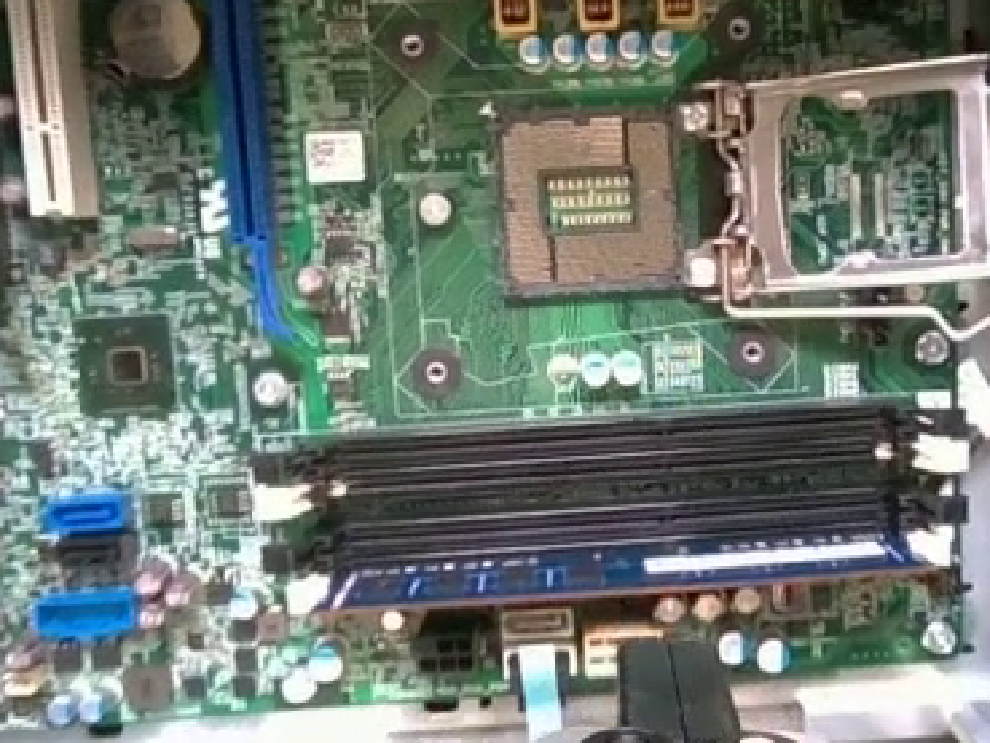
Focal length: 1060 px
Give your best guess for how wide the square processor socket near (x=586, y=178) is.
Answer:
41 mm.
